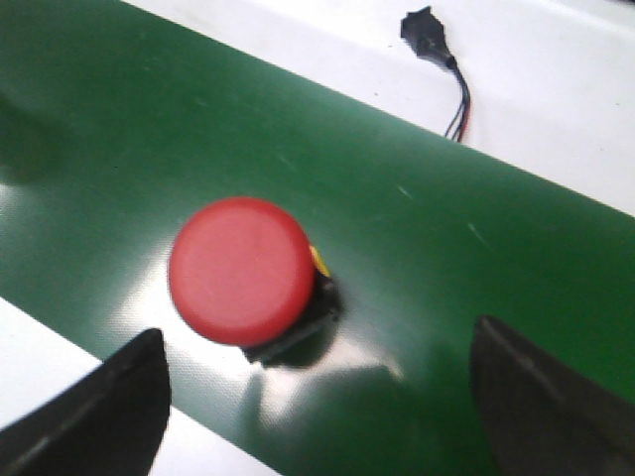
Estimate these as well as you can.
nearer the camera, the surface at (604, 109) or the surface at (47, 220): the surface at (47, 220)
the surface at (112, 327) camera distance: 20 cm
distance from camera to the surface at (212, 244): 12 cm
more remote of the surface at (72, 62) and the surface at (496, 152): the surface at (496, 152)
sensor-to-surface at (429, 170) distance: 21 cm
